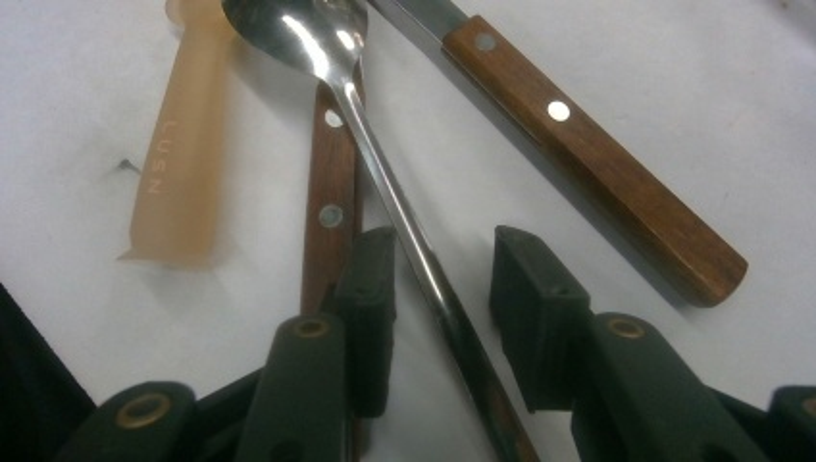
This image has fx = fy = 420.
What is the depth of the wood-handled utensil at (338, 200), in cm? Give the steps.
Actual size ≈ 1.3 cm
Edges: (309, 198), (361, 202)
Size in the image = √((361 − 309)² + (202 − 198)²) = 52 px
Distance = focal length × actual size ÷ size in the image = 420 × 1.3 ÷ 52 = 10.5 cm
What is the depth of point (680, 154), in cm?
11.7
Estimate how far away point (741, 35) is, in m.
0.122
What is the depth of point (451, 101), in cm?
12.1
